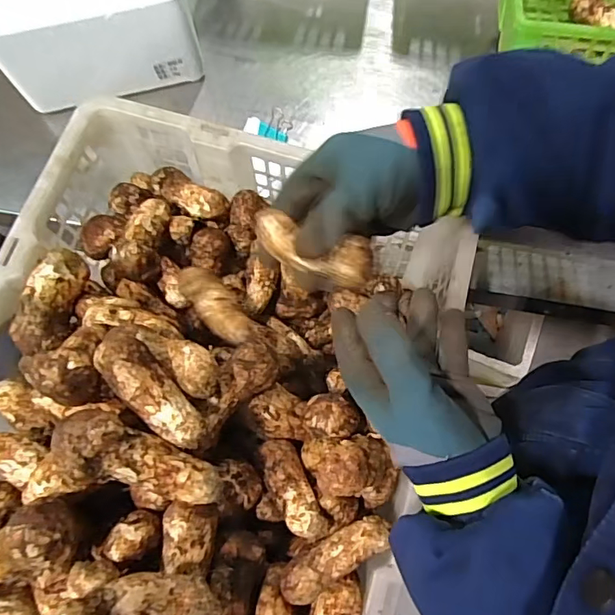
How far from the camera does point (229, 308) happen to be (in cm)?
40.3

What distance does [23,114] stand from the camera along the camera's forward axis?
717 mm

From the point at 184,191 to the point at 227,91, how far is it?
0.296m

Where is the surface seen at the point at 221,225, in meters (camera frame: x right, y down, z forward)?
(-0.080, -0.075, 0.491)

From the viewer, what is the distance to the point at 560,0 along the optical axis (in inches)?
23.09

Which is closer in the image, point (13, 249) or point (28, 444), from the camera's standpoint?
point (28, 444)

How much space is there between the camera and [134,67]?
0.665m

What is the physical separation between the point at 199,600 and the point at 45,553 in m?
0.083

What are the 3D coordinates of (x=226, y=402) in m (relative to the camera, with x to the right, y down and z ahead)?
(-0.052, 0.066, 0.321)

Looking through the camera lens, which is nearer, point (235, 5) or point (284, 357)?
point (284, 357)

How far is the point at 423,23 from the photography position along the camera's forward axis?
0.731m

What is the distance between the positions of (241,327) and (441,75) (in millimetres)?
514

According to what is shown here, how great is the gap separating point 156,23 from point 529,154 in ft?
1.636

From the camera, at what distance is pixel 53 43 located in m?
0.612

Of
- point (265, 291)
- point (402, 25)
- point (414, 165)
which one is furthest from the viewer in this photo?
point (402, 25)

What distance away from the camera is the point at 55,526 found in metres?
0.258

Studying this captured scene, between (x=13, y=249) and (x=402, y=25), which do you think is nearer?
(x=13, y=249)

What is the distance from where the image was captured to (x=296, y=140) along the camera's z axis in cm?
65.9

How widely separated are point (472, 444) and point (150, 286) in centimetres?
31.4

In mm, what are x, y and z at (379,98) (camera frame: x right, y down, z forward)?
(101, -275, 676)

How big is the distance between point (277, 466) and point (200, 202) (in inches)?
9.82

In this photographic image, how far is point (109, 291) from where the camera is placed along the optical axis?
44.9cm

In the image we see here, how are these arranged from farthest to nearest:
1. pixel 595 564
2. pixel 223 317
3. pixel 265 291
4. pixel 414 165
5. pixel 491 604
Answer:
1. pixel 265 291
2. pixel 223 317
3. pixel 414 165
4. pixel 491 604
5. pixel 595 564
